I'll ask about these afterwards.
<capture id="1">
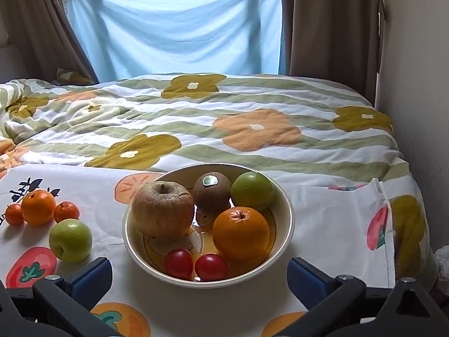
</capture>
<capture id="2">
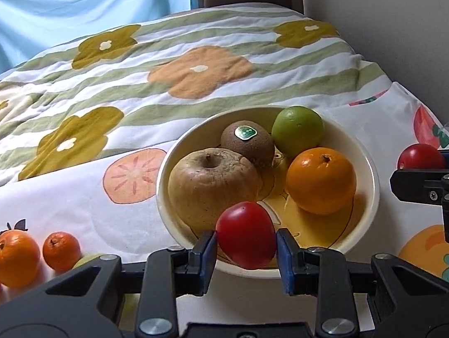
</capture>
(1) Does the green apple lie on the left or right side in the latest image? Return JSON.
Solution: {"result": "right"}
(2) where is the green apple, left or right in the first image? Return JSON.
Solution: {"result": "left"}
